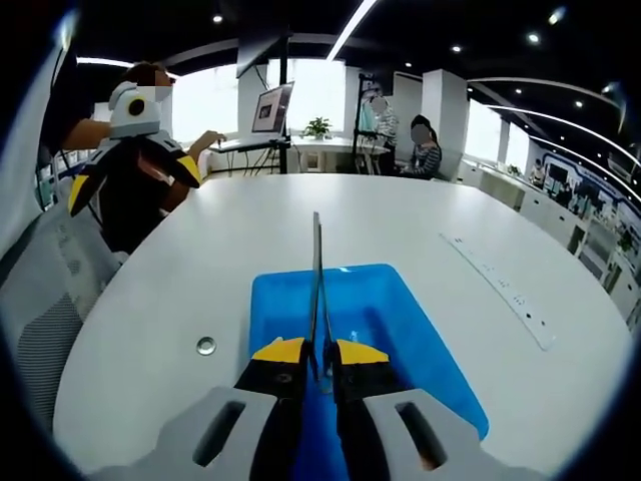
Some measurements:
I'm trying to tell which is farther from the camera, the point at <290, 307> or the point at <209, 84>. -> The point at <209, 84> is more distant.
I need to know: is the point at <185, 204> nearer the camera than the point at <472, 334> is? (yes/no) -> no
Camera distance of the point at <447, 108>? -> Somewhere near 2.854m.
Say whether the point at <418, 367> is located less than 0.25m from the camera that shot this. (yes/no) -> yes
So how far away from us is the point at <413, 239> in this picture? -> Close to 0.338m.
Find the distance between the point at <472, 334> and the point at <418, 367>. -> 0.097m
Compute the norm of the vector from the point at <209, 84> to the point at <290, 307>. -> Straight line: 5.063m.
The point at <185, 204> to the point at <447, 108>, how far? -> Straight line: 4.377m.
